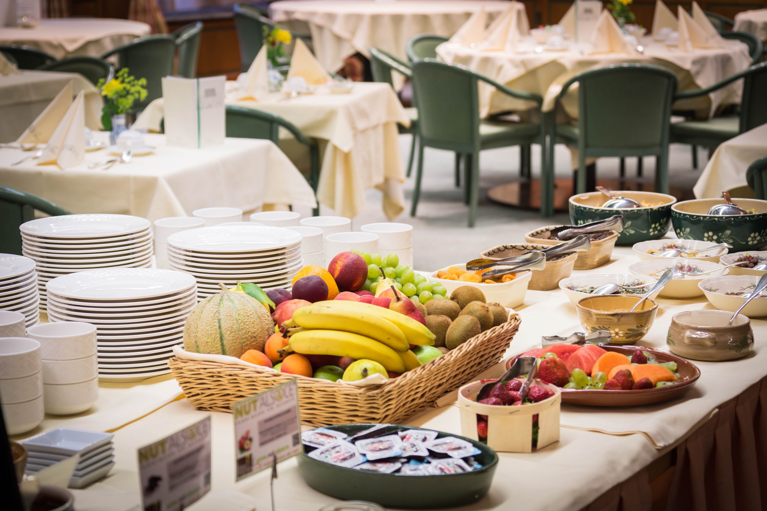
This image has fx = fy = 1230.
> Width across the cantaloupe melon at 228,325, please.
~0.14 m
> From this vantage point, how far off is the brown ceramic platter at 638,394?
~1.90 m
> Pick the farther one: the yellow banana at 393,316 or the green glazed ceramic bowl at 631,216.
the green glazed ceramic bowl
> Whats the length of the brown ceramic platter at 638,394
~0.30 m
